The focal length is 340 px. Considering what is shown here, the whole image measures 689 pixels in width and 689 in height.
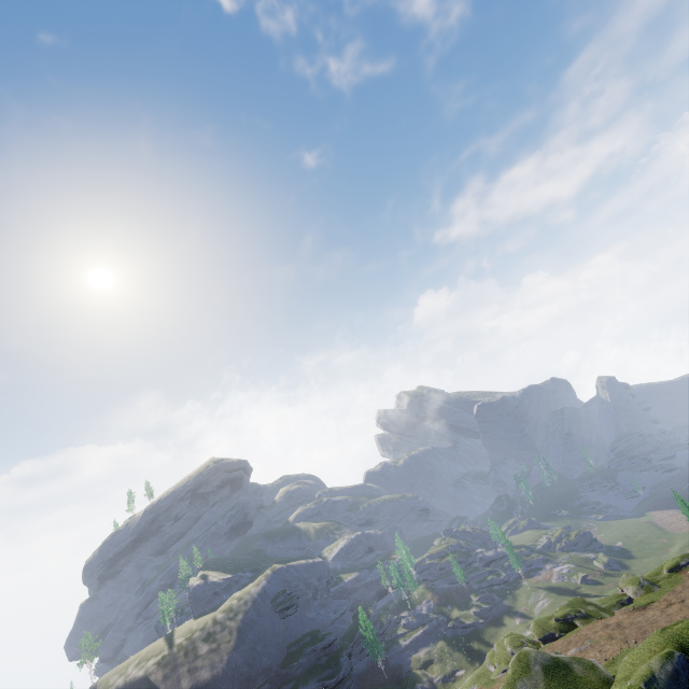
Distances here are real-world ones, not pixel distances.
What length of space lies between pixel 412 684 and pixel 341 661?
16.3m

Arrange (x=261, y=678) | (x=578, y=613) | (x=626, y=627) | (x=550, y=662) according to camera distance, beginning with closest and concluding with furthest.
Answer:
1. (x=550, y=662)
2. (x=626, y=627)
3. (x=578, y=613)
4. (x=261, y=678)

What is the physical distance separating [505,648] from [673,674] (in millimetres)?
29789

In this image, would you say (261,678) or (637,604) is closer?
(637,604)

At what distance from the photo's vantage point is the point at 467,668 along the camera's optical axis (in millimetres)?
77750

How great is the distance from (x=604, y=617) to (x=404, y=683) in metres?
57.2

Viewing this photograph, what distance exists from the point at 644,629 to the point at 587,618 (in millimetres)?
6856

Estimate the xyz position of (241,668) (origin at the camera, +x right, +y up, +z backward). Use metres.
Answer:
(-23.13, -72.78, -77.50)

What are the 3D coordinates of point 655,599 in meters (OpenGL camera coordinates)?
(42.35, -34.71, -46.97)

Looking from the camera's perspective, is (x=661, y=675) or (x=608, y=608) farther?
(x=608, y=608)

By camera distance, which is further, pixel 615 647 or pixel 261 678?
pixel 261 678

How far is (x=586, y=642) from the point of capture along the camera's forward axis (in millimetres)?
41688

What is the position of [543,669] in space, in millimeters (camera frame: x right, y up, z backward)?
(17216, -28133, -29859)

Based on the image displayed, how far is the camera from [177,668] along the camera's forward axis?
76.9m

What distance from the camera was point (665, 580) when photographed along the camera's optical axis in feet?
164

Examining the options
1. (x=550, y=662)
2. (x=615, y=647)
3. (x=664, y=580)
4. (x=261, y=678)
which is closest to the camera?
(x=550, y=662)

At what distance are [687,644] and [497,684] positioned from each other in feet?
85.3

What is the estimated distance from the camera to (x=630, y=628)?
41594mm

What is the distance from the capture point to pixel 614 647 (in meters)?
39.2

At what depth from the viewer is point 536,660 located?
30594 millimetres

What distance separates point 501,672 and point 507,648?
4.18 metres

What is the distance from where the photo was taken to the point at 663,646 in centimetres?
2550

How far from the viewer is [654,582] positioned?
50594 millimetres
